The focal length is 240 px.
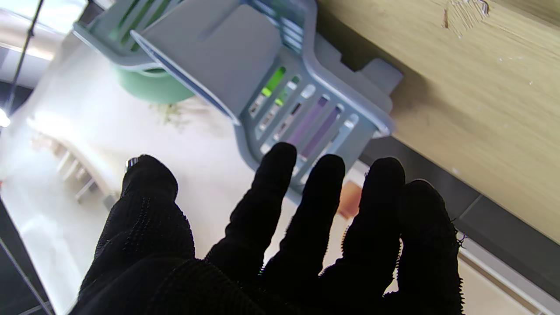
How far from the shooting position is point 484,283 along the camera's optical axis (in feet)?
1.665

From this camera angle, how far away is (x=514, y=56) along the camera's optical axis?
6.20 inches

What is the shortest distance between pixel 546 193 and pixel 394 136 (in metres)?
0.276

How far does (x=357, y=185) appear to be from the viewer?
2.085 feet

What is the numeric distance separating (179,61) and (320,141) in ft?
0.564

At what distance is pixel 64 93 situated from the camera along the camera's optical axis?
96.9 centimetres

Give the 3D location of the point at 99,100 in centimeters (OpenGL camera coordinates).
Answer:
(-68.9, 24.6, -94.7)

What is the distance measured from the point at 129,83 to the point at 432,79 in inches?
14.75

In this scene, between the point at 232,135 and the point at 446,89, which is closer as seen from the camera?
the point at 446,89

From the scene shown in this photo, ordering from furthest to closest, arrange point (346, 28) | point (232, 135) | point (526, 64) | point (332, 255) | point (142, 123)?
point (142, 123) → point (232, 135) → point (332, 255) → point (346, 28) → point (526, 64)

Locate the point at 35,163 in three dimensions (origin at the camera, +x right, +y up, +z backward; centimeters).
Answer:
(-102.9, -0.6, -102.3)

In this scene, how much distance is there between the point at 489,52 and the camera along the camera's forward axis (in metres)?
0.169

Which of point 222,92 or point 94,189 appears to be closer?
point 222,92

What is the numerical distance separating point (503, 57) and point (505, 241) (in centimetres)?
52.6

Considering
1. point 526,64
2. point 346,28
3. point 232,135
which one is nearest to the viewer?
point 526,64

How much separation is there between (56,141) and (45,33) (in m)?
1.727

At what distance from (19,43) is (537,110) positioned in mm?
3464

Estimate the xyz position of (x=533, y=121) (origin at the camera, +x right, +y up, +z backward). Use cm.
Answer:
(22.6, 3.5, -20.3)

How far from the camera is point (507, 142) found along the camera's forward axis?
0.855ft

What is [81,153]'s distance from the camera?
987 mm

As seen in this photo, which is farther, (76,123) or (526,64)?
(76,123)

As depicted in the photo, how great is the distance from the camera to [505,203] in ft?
1.506

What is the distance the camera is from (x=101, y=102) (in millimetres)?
945
